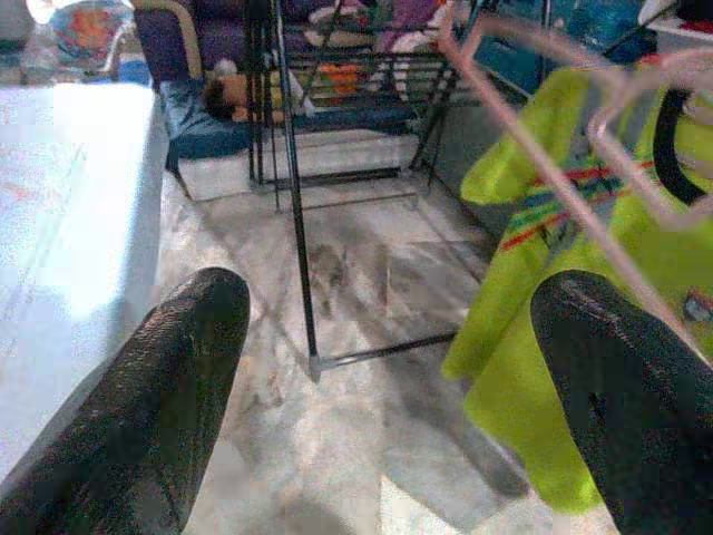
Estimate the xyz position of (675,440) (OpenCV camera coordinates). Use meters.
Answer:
(0.042, 0.023, 0.061)

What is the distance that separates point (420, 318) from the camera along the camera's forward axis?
111.6 cm

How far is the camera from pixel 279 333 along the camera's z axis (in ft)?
3.383

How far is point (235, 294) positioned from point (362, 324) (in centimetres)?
99.3

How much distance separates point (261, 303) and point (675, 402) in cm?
107.7

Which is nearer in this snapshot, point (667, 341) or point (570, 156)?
point (667, 341)

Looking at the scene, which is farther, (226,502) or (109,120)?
(226,502)

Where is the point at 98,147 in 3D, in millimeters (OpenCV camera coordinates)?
(-155, -70, 267)

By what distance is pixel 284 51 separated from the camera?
30.37 inches

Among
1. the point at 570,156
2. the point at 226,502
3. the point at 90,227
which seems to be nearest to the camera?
the point at 90,227

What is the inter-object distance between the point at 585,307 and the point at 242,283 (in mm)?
69

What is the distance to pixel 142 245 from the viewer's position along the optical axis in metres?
0.219

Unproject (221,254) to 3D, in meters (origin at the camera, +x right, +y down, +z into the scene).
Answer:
(-0.371, -0.031, 1.212)

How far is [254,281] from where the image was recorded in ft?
3.769

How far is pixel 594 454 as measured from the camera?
7.9cm

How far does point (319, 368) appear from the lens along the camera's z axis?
94.1 cm

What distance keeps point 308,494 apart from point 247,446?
14.3 centimetres

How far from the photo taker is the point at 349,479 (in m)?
0.808

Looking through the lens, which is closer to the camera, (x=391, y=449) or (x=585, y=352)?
(x=585, y=352)

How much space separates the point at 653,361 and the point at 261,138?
4.291 ft

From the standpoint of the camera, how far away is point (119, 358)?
0.066 metres

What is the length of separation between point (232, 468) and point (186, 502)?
822 mm

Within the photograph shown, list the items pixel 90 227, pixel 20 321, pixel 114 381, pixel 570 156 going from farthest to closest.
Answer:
pixel 570 156 > pixel 90 227 > pixel 20 321 > pixel 114 381
